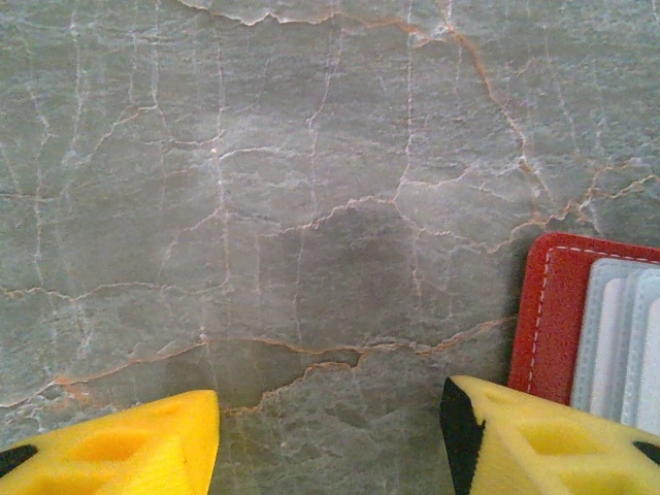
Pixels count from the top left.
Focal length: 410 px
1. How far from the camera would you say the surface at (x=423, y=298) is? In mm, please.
95
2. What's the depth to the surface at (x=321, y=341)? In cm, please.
9.6
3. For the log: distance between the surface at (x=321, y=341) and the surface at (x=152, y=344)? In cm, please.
4.1
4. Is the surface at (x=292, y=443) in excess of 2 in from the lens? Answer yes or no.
Yes.
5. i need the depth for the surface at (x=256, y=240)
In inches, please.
3.8
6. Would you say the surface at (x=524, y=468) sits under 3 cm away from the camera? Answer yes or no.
No.
